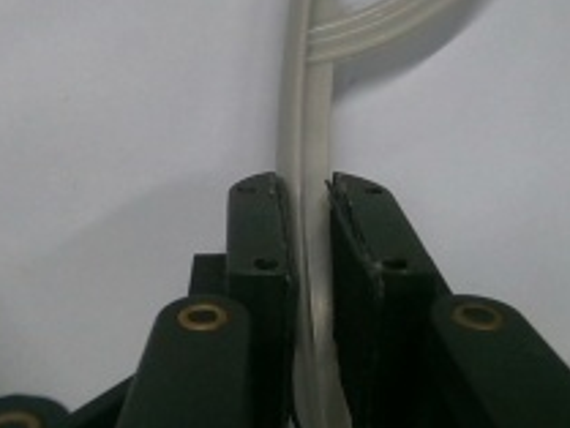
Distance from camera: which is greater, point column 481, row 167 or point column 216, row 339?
point column 481, row 167

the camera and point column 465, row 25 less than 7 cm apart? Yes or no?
No

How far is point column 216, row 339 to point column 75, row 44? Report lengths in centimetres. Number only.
8.4

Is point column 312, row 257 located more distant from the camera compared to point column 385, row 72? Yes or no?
No

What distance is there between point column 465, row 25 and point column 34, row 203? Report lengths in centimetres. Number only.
10.2

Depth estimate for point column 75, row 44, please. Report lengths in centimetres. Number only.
12.2

